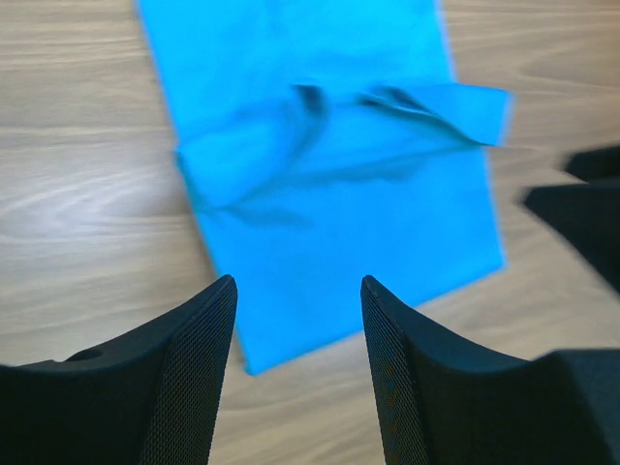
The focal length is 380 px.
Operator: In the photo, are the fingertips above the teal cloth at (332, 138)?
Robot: no
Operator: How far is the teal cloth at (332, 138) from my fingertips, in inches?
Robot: approx. 5.1 inches
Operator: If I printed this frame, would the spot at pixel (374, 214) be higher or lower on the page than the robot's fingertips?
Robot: higher
